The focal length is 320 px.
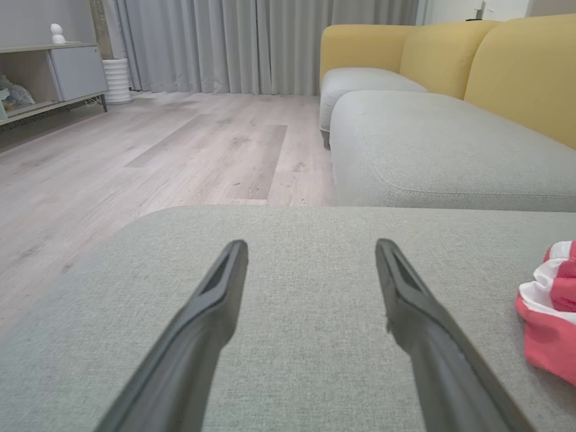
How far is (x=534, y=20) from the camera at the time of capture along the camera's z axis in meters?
1.063

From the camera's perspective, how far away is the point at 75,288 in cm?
30.3

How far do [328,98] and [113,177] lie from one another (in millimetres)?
1139

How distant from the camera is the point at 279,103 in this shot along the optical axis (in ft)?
9.961

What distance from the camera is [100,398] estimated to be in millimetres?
198

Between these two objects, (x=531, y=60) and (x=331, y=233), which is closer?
(x=331, y=233)

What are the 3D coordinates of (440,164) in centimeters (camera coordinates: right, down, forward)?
(29.6, -10.0, 60.8)

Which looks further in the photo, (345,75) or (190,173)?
(345,75)

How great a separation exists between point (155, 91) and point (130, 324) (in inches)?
151.96

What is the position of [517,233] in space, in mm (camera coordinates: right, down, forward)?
(259, 20, 342)

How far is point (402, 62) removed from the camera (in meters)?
2.460

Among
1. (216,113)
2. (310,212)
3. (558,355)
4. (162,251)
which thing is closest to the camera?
(558,355)

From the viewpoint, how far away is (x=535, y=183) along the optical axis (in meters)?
0.558

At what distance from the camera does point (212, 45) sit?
3365 millimetres

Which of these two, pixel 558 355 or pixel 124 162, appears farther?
pixel 124 162

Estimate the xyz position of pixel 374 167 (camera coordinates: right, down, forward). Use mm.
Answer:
(182, -103, 669)

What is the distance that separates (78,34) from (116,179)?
2.048 meters

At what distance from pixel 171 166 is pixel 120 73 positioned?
71.54 inches

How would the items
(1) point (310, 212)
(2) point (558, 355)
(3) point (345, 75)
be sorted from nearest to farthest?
(2) point (558, 355), (1) point (310, 212), (3) point (345, 75)

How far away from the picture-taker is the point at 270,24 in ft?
10.651

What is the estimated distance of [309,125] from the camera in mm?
2331

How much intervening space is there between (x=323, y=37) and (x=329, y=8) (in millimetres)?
641

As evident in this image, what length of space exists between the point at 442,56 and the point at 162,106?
7.469ft
